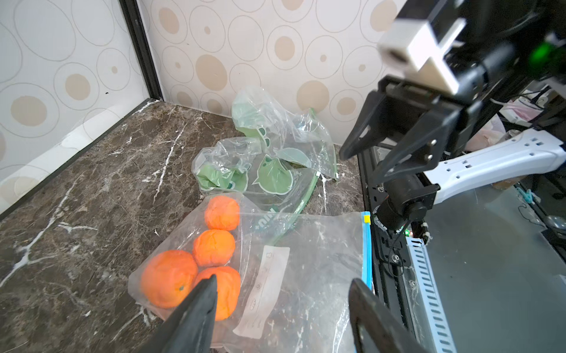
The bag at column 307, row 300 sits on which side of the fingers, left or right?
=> Right, that's it.
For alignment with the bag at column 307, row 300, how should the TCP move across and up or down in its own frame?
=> Shift 4.8 centimetres right and 25.9 centimetres down.
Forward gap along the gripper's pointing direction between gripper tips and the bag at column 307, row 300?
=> 15.9 centimetres in the pointing direction.
